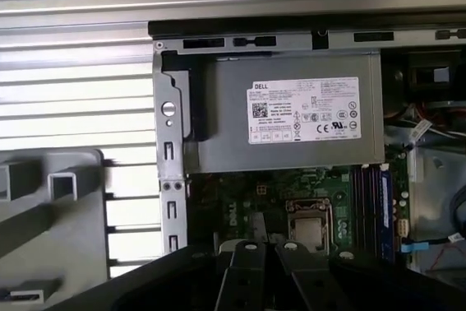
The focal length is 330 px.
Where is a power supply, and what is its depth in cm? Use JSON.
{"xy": [303, 130], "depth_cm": 22.4}
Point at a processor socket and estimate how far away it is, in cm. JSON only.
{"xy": [307, 224], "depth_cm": 36.6}
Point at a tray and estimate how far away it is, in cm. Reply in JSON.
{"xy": [41, 204], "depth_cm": 37.1}
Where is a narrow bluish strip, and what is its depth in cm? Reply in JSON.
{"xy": [383, 207], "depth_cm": 35.3}
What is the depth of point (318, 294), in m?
0.082
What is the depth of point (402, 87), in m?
0.373
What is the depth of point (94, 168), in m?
0.375
